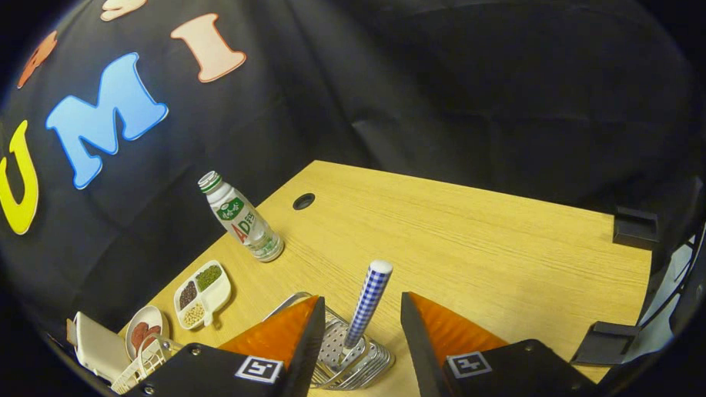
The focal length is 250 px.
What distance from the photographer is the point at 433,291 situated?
25.0cm

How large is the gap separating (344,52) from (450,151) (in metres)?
0.550

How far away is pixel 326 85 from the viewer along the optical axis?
0.893m

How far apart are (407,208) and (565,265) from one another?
252 millimetres

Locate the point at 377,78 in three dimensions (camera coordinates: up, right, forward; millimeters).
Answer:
(469, 80, 764)

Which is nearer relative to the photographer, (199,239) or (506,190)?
(199,239)

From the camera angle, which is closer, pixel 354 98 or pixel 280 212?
pixel 280 212

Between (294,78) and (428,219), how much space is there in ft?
2.536

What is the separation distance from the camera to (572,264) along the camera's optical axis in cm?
18.1

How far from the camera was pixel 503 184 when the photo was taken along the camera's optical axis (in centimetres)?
72.4

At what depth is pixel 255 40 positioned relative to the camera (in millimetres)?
673

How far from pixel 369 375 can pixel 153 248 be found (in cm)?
68.1

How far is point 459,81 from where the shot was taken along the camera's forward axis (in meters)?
0.606

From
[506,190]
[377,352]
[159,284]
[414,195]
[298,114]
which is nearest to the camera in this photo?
[377,352]

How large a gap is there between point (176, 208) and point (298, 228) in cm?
40.7

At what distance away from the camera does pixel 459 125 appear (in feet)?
2.341

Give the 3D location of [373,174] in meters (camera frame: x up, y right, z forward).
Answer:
(0.059, 0.044, 0.533)

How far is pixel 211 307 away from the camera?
34.5 centimetres

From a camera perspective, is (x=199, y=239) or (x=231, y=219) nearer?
(x=231, y=219)

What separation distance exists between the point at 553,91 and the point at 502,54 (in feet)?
0.569

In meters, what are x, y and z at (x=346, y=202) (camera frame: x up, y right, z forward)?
(-0.009, -0.014, 0.490)

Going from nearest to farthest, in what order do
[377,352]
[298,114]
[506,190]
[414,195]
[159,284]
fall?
[377,352] < [414,195] < [159,284] < [506,190] < [298,114]

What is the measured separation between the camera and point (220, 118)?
653 mm
